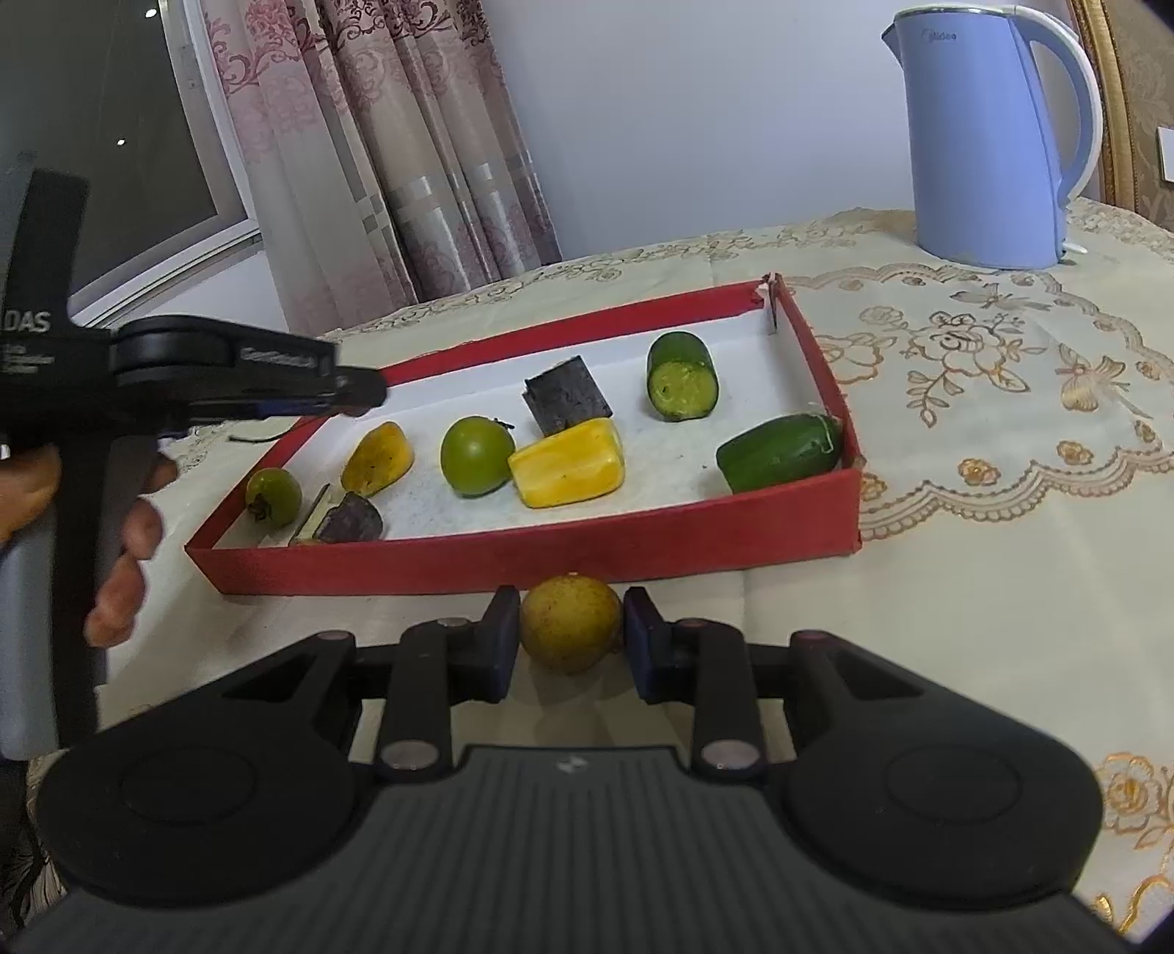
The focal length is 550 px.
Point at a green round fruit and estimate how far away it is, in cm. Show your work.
Location: (478, 456)
Edges: (469, 498), (483, 416)
Span in the image = sqrt((483 - 469)^2 + (498 - 416)^2) = 83 px
Actual span ≈ 3.8 cm
Depth = focal length * actual span / span in the image = 550 * 3.8 / 83 = 25.2 cm
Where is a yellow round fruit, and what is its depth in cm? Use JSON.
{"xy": [571, 622], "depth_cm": 13.1}
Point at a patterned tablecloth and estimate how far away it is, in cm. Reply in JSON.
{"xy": [954, 588], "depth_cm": 13.8}
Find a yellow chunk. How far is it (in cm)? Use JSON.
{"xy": [569, 464], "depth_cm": 22.5}
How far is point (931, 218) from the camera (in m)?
0.367
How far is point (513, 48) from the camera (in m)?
1.053
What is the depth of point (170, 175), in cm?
75.5
